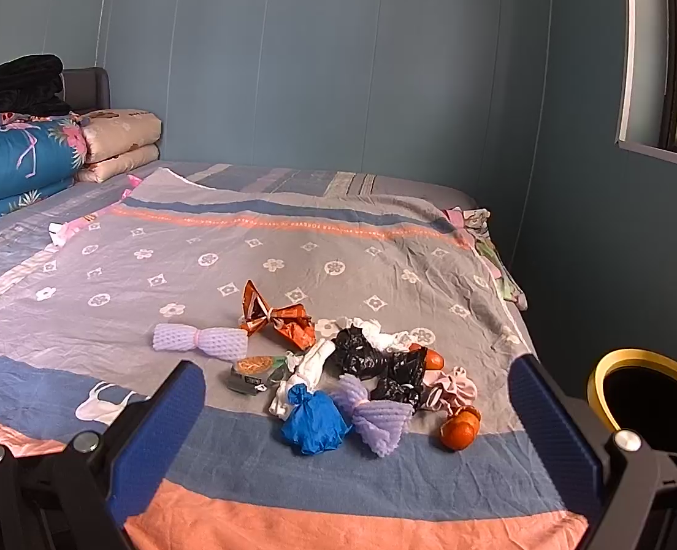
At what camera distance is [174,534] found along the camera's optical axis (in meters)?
0.264

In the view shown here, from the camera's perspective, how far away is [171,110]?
1925 mm

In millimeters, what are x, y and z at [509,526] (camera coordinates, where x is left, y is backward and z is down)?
(-167, -288, 256)

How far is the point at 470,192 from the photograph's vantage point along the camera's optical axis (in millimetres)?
1806

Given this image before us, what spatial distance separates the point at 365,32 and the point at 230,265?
1451mm

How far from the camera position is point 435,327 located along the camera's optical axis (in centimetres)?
64.3

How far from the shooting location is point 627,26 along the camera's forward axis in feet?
2.296

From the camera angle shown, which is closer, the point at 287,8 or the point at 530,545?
the point at 530,545

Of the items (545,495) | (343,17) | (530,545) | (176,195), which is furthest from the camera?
(343,17)

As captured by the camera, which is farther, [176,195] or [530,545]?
[176,195]

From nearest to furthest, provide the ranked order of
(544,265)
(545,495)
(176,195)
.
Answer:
1. (545,495)
2. (176,195)
3. (544,265)

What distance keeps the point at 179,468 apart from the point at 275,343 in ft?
0.892

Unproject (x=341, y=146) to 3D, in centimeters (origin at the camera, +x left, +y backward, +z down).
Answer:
(-1.4, -184.4, -65.1)

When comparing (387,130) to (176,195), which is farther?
(387,130)

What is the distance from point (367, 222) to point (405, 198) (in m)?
0.179

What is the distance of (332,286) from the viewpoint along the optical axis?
746mm

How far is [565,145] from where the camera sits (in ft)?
4.169

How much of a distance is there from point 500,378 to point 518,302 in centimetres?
32.8

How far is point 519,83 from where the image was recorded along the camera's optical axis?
1.521 metres

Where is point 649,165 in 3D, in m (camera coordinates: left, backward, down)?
(-0.800, -0.694, -0.273)

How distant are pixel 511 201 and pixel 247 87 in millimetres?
1520

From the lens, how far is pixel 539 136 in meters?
1.581

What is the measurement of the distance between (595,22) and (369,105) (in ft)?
3.753
